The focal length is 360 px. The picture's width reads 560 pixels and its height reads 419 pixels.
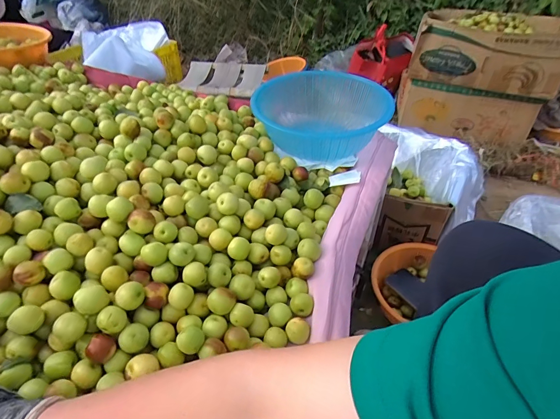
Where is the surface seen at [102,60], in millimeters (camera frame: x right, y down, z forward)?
(-756, -636, 1524)

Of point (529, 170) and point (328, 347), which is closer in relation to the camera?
point (328, 347)

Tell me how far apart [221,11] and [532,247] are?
2.339m

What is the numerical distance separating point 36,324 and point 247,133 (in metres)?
0.482

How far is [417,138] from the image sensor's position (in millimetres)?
1162

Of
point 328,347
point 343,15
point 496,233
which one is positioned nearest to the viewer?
point 328,347

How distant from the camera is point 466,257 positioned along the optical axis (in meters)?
0.424

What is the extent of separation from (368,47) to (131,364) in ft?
6.005

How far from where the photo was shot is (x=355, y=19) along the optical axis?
2.186m

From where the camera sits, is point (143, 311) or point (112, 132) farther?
point (112, 132)

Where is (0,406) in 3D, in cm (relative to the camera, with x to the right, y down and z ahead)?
(-25.0, 17.6, 31.9)

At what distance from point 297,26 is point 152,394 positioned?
232.0cm

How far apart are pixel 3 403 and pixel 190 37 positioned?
2618 mm

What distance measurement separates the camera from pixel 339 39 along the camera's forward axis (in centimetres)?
225.0

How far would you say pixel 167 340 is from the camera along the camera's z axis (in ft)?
1.419

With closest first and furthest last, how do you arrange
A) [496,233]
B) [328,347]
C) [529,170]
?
[328,347]
[496,233]
[529,170]

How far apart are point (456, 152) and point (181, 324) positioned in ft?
3.254

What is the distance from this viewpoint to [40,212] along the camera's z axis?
1.672 ft

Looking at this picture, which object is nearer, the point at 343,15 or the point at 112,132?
the point at 112,132

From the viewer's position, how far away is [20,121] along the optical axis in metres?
0.603

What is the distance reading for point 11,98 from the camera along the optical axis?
0.684 metres

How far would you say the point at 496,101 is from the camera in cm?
144.7

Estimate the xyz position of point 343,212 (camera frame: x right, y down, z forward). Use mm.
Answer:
(111, 5, 621)
